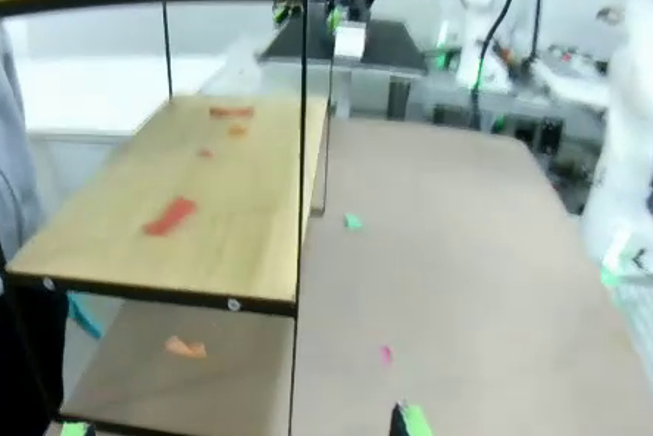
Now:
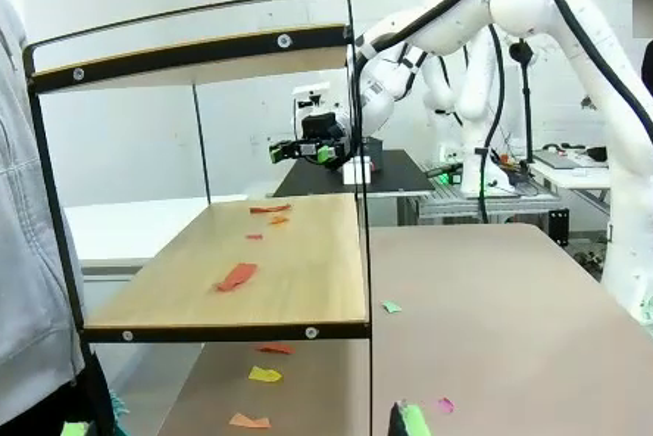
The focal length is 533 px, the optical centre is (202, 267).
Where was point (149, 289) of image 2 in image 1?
[79, 220]
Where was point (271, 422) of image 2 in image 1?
[207, 350]
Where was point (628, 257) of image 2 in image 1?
[614, 204]
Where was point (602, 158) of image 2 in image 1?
[606, 74]
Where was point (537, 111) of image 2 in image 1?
[547, 11]
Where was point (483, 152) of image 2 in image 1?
[484, 44]
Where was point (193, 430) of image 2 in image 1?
[129, 350]
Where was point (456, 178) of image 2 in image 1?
[453, 64]
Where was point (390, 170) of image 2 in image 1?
[385, 46]
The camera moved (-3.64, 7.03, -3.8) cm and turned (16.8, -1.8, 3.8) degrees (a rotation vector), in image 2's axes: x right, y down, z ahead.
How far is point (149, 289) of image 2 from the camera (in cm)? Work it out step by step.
Match in image 1: (79, 220)
Lens distortion: small
Corrected for the turn = (79, 220) rotated by (-16.8, 1.8, -3.8) degrees = (97, 386)
Shift in y = 386 - 289 = 97 px
Pixels from centre = 386 - 267 = 119 px
Depth = (focal length * move down - pixels from centre * move ahead) / shift = (533 * 7.03 - 119 * (-3.8)) / 97 = (3746.99 - (-452.2)) / 97 = 4199.19 / 97 = 43.3 cm
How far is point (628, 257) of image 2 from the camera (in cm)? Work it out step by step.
Match in image 1: (614, 204)
Lens distortion: too large to triangulate
Depth by eye: about 75.3 cm
